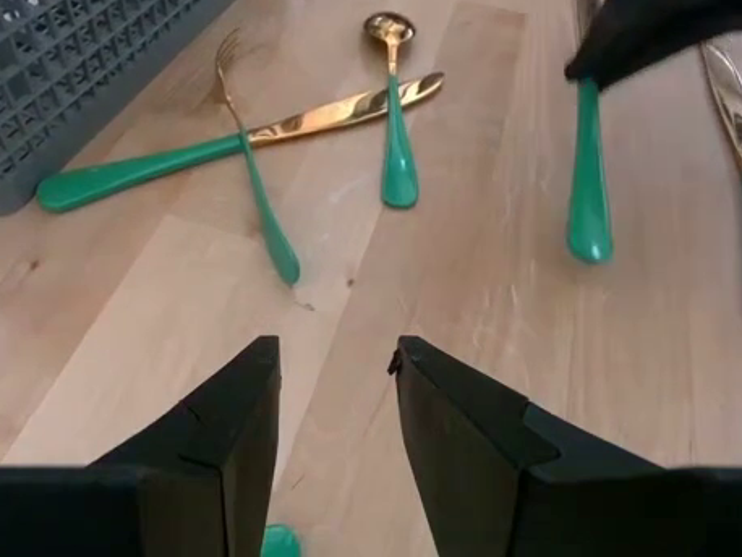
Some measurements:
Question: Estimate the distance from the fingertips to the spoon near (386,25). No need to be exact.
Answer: The spoon near (386,25) is 28cm away.

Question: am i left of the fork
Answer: no

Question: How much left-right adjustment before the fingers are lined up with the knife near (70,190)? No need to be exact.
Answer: Should be 12cm left.

